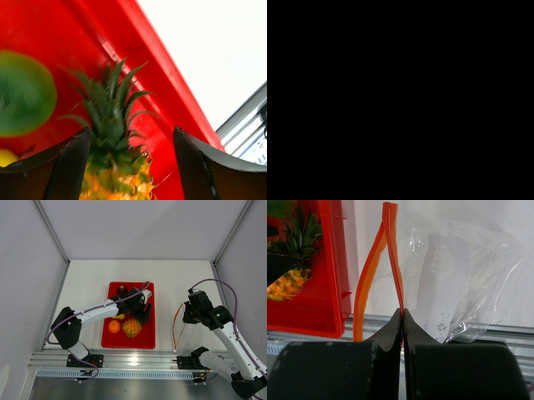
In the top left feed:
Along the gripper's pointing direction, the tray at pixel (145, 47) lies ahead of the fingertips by 5.1 centimeters.
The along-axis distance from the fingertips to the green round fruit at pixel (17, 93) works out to 1.7 centimeters.
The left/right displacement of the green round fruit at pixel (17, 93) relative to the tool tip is 8.9 centimeters to the left.
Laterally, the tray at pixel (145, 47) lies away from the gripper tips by 1.3 centimeters to the right.
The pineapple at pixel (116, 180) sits 4.6 centimeters from the gripper's fingertips.
